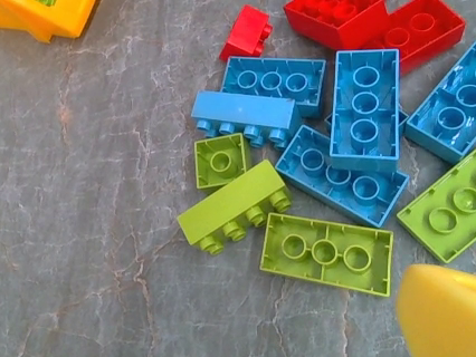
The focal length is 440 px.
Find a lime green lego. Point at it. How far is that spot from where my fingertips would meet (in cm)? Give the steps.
Where the fingertips would meet: pixel (178, 283), depth ≈ 9.4 cm
Lime green lego: pixel (241, 204), depth ≈ 24.7 cm
Ahead = object depth - fingertip depth = 24.7 - 9.4 = 15.3 cm
Right of the fingertips ≈ 3.7 cm
Down from the fingertips ≈ 1.2 cm
Distance = √(ahead² + right² + down²) = √(15.3² + 3.7² + 1.2²) = 15.8 cm
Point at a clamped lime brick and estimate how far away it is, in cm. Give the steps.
Position in the image: (341, 254)
Opposite edges: (263, 243), (390, 264)
Apparent span = √((390 - 263)² + (264 - 243)²) = 129 px
True span ≈ 6.4 cm
Depth = focal length × true span / apparent span = 440 × 6.4 / 129 = 21.8 cm
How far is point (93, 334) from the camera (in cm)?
28.3
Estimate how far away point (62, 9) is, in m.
0.358
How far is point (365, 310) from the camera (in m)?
0.230
